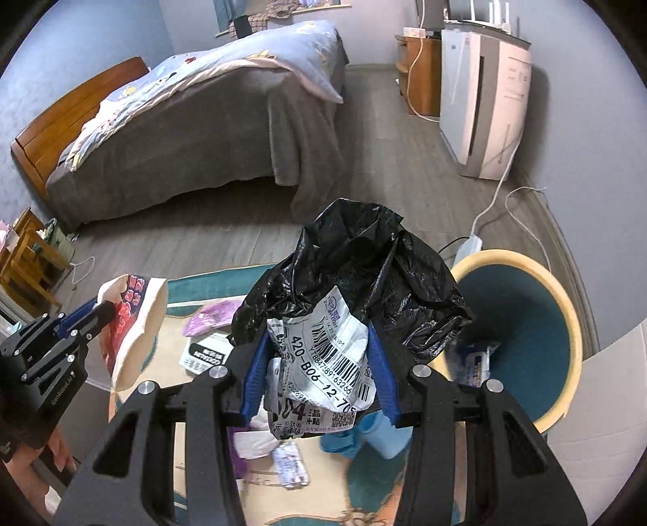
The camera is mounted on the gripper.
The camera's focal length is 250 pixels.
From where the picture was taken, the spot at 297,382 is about ten centimetres away.
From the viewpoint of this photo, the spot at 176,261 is seventy-six centimetres away.
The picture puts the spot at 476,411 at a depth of six centimetres.
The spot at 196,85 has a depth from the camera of fifty centimetres.
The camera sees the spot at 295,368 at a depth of eleven centimetres.
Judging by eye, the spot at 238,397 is seven centimetres from the camera.
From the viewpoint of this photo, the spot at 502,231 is sixty-two centimetres away.
